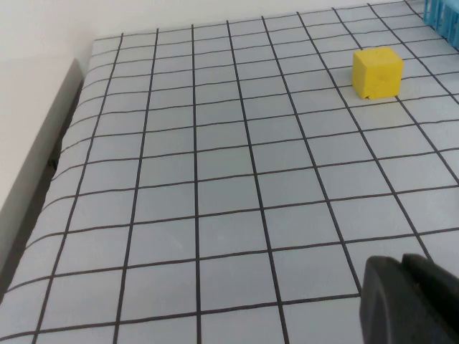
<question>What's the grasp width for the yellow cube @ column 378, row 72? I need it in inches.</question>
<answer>Approximately 1.9 in</answer>
